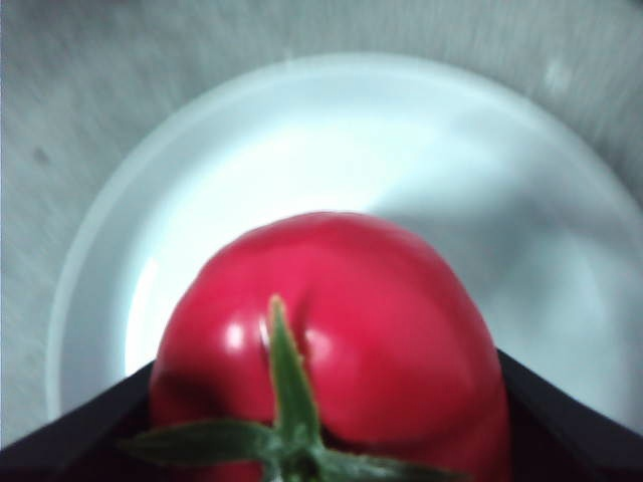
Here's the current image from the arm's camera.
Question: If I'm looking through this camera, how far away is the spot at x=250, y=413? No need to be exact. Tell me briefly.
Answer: Approximately 8cm.

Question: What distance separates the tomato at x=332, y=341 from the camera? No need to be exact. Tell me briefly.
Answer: Estimated at 8cm.

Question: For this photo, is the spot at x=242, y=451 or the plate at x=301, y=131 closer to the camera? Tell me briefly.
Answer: Should be the spot at x=242, y=451.

